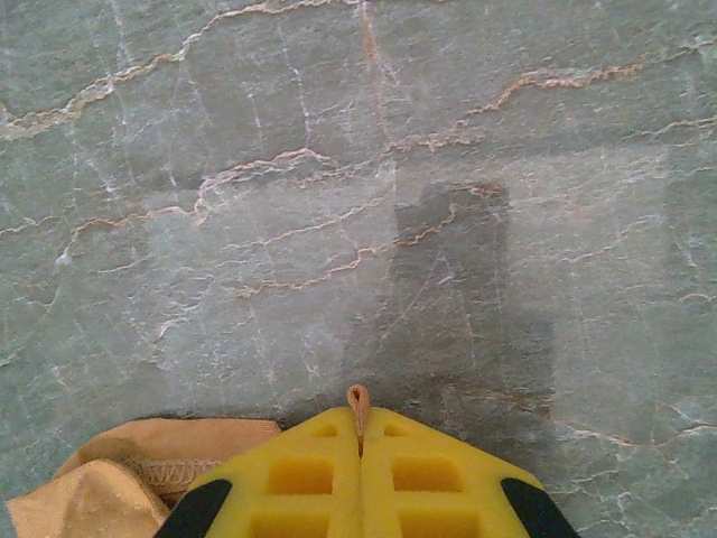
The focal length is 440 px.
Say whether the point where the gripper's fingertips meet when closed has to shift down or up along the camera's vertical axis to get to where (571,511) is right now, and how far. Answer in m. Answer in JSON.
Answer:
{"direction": "down", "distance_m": 0.026}

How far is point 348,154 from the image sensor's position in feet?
0.365

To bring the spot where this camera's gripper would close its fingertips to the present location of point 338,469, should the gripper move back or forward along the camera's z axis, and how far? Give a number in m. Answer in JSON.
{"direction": "back", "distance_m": 0.026}

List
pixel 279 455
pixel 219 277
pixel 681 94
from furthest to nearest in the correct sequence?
pixel 219 277
pixel 681 94
pixel 279 455

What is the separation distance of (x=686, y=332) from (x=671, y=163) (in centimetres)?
3.9

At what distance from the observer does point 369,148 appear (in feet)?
0.361

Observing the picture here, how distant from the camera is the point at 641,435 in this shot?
0.104 m

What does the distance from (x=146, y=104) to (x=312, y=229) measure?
5.9cm

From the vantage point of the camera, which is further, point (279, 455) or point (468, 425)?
point (468, 425)

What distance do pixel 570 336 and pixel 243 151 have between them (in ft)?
0.313

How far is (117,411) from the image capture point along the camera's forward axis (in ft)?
0.429

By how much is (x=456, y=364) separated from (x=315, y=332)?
0.038m

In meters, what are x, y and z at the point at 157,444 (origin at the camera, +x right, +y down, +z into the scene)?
(-0.058, 0.050, 0.122)

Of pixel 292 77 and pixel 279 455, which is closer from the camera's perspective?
pixel 279 455

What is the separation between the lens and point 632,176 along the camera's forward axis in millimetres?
100

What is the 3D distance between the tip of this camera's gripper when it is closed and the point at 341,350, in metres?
0.027

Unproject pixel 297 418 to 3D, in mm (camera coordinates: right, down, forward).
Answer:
(-18, 42, 120)

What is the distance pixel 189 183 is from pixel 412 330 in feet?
0.237

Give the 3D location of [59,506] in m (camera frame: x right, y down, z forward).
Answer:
(-0.080, 0.064, 0.115)

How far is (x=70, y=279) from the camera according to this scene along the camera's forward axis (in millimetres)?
130

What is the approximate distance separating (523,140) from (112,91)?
0.367ft

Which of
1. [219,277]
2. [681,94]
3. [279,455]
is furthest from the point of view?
[219,277]

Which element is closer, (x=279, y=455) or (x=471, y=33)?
(x=279, y=455)

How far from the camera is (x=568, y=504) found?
0.109m

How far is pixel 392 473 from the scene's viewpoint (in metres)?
0.067

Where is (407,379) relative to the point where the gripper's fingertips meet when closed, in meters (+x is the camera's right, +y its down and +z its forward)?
(0.011, -0.006, 0.020)

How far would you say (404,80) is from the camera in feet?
0.351
